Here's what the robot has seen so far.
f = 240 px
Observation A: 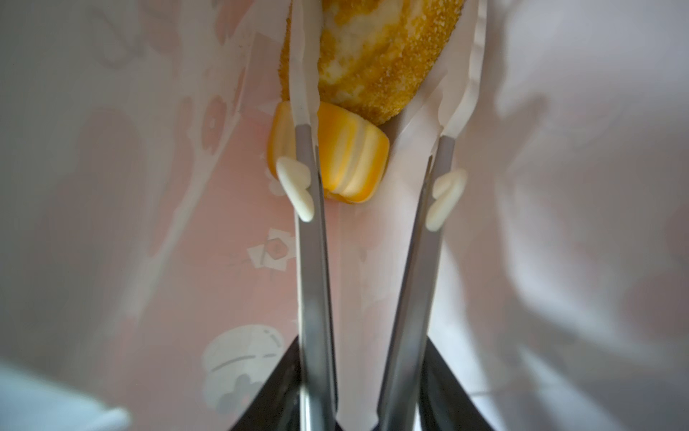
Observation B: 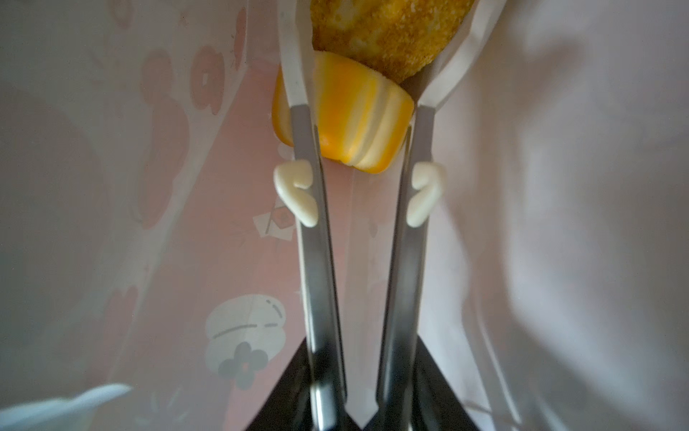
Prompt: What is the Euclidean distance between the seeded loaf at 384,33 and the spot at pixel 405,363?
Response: 0.151 metres.

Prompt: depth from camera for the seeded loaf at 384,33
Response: 0.137 metres.

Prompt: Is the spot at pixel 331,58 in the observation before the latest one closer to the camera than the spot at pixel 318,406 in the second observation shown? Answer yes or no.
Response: No.

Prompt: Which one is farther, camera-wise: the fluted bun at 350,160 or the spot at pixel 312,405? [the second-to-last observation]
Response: The fluted bun at 350,160.

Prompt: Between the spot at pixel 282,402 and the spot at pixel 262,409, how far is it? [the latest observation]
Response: 0.005 metres.

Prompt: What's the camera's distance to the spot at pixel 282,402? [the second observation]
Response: 0.065 metres.

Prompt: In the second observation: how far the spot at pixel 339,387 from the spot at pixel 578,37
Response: 0.122 metres.

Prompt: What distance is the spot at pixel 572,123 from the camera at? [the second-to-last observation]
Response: 0.103 metres.

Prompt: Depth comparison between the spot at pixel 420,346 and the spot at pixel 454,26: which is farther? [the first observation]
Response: The spot at pixel 454,26.

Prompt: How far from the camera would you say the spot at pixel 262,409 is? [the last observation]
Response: 0.062 metres.

